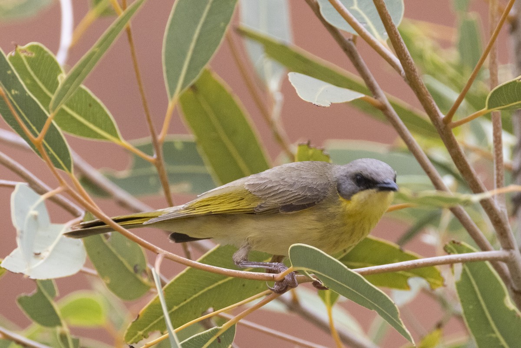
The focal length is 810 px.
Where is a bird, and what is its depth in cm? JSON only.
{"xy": [276, 212], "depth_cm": 37.2}
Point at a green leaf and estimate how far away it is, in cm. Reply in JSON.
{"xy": [339, 79], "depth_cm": 39.1}
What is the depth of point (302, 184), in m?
0.375
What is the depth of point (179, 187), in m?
0.459
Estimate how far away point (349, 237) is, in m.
0.354
